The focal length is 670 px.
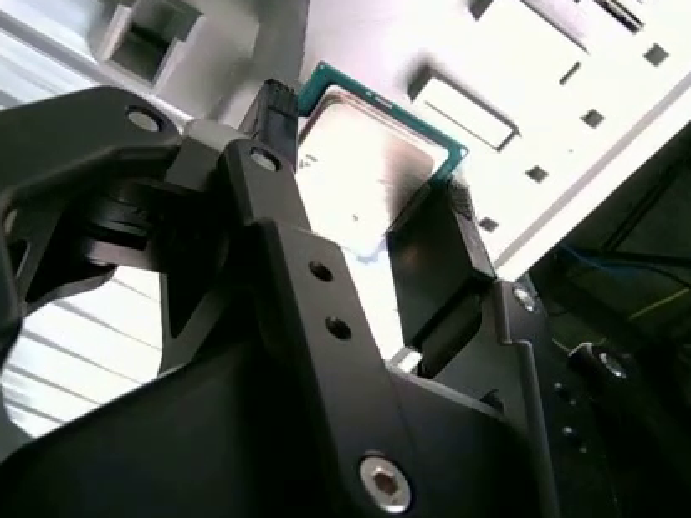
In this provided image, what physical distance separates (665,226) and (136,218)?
1446mm

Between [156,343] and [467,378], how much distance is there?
1.191 feet

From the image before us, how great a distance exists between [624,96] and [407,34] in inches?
4.65

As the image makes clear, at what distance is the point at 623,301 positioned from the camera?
1.486 metres

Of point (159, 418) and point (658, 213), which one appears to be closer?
point (159, 418)

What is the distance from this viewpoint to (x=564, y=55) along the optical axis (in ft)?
1.035

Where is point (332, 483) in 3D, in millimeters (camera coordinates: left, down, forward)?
(1, 22, 64)

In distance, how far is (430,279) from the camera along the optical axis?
0.145 meters

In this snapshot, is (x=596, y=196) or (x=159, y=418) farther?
(x=596, y=196)

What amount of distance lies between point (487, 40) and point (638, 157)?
113mm

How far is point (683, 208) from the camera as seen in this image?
135.4 cm

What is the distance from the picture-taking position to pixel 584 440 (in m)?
0.094

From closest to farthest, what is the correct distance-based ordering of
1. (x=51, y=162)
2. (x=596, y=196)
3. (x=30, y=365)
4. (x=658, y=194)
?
1. (x=51, y=162)
2. (x=596, y=196)
3. (x=30, y=365)
4. (x=658, y=194)

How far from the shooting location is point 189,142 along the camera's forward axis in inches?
4.69

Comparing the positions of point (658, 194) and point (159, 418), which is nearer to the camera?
point (159, 418)

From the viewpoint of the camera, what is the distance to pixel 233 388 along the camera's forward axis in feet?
0.251

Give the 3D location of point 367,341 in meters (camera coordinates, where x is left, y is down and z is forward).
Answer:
(-0.003, 0.011, 0.085)

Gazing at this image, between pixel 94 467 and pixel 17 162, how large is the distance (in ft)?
0.143

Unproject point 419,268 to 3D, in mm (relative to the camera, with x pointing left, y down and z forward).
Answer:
(-16, 2, 150)

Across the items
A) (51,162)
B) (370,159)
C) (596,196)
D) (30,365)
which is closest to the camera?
(51,162)

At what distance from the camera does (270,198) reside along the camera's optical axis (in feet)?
0.341

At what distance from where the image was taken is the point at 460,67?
1.073ft

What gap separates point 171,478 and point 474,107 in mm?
294
